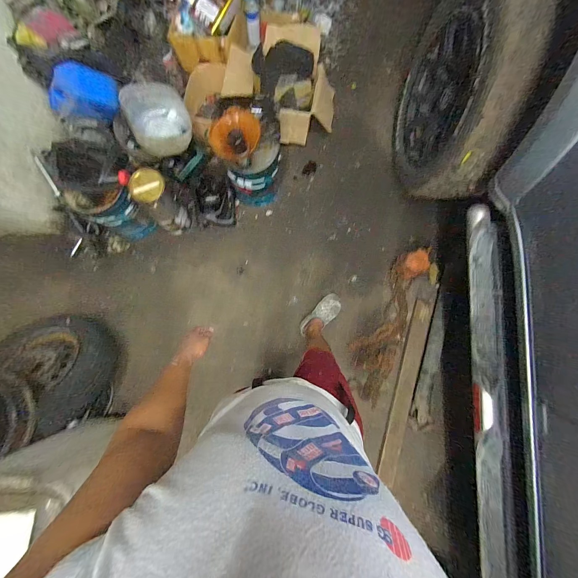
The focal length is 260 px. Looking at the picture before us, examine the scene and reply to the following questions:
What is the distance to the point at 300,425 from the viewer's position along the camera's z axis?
1.239 feet

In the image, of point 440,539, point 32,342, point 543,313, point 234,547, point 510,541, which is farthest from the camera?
point 440,539

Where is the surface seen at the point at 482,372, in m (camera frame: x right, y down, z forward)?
(0.685, 0.296, 0.925)

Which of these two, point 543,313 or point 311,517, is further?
point 543,313

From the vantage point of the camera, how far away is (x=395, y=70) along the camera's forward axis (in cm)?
174.6

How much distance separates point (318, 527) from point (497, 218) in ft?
3.794

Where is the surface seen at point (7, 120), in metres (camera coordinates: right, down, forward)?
(-1.290, -0.772, 1.193)

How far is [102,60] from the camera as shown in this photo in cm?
124.9

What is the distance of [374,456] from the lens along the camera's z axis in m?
1.344

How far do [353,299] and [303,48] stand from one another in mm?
1426

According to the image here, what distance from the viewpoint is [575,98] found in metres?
0.616

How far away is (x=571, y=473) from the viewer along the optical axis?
0.677m

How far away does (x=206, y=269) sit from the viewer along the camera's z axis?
1506 millimetres

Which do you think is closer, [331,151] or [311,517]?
[311,517]

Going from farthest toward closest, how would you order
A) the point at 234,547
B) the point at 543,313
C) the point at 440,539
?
the point at 440,539, the point at 543,313, the point at 234,547

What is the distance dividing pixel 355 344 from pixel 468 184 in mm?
924

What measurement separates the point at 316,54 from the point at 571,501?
7.026ft

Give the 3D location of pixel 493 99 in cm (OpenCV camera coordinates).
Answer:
(64.7, -59.8, 82.3)

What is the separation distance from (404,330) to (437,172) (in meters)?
0.815

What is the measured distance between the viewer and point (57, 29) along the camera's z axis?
120.4cm

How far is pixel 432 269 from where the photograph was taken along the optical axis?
1.522 meters

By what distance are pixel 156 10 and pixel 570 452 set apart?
2.866m

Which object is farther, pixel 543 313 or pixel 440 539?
pixel 440 539
